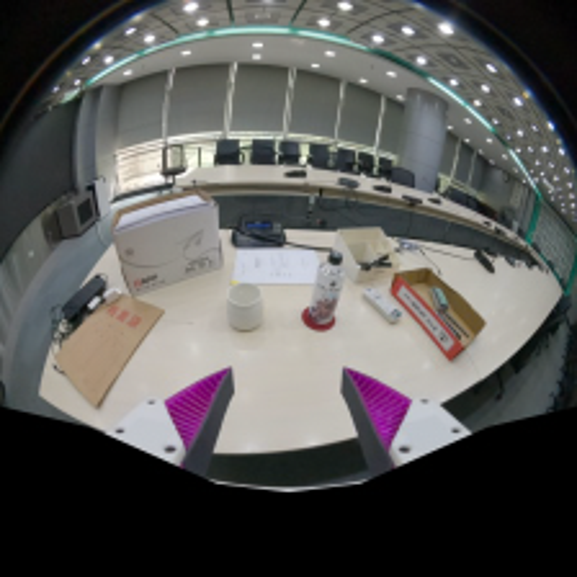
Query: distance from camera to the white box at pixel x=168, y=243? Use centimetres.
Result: The white box at pixel x=168, y=243 sits about 54.5 centimetres away.
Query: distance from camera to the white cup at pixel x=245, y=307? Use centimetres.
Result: The white cup at pixel x=245, y=307 sits about 48.2 centimetres away.
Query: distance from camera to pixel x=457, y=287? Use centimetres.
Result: Pixel x=457, y=287 sits about 80.8 centimetres away.
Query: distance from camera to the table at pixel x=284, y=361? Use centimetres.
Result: The table at pixel x=284, y=361 sits about 47.9 centimetres away.
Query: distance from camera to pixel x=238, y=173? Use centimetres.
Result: Pixel x=238, y=173 sits about 197.6 centimetres away.
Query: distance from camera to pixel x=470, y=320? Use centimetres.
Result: Pixel x=470, y=320 sits about 60.3 centimetres away.
